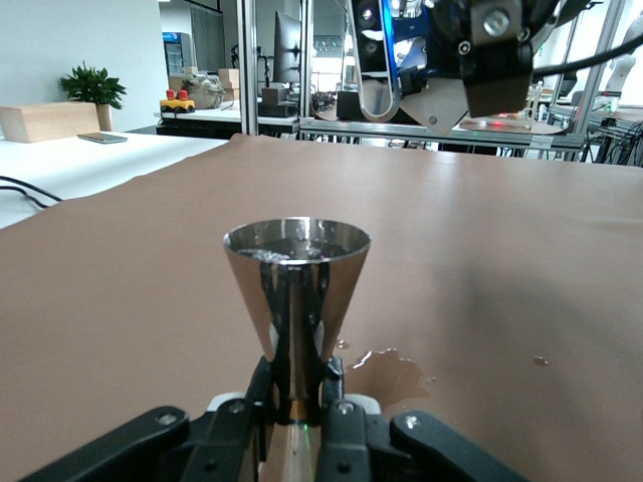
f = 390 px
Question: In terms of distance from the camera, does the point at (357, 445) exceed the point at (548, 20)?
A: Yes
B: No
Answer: B

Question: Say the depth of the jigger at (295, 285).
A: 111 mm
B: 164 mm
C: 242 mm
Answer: A

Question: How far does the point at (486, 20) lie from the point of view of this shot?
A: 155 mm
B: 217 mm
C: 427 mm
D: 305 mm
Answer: B

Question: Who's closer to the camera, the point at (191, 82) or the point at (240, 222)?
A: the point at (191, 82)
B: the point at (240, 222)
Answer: B

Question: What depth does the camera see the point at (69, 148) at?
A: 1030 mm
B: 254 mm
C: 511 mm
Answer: A

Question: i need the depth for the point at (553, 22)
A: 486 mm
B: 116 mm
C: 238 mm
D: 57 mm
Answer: C

